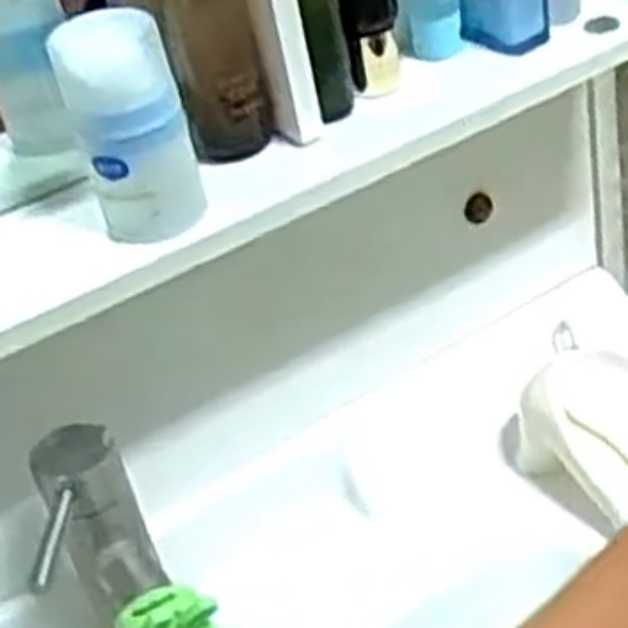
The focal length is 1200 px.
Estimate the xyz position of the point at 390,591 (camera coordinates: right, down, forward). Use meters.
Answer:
(0.046, 0.169, 0.720)

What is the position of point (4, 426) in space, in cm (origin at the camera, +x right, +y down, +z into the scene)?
(-16.0, 5.9, 64.5)

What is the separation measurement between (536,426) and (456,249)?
125 millimetres

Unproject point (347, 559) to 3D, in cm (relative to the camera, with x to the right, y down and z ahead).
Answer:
(2.1, 15.5, 75.1)

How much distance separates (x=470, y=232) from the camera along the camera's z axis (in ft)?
2.516

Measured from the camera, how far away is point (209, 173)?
1.989 ft

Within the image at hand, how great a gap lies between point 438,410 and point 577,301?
0.121 m

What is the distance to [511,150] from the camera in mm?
732

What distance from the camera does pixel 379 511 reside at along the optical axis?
0.772 meters

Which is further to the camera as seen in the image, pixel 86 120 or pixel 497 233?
pixel 497 233

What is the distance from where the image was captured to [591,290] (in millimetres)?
824

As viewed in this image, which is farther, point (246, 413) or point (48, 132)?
point (246, 413)

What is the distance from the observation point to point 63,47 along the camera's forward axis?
0.523 metres

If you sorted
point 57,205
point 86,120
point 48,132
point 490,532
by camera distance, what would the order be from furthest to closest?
point 490,532 → point 48,132 → point 57,205 → point 86,120

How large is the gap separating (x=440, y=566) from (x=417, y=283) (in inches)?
7.13

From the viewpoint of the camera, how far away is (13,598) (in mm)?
679

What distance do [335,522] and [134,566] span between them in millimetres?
187

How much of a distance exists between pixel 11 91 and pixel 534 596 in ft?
1.363

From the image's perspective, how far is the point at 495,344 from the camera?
79.2 centimetres

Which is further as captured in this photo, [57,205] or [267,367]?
[267,367]

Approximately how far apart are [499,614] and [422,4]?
359 millimetres

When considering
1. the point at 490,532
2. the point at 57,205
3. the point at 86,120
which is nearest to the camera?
the point at 86,120

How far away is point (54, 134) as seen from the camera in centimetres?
67.7
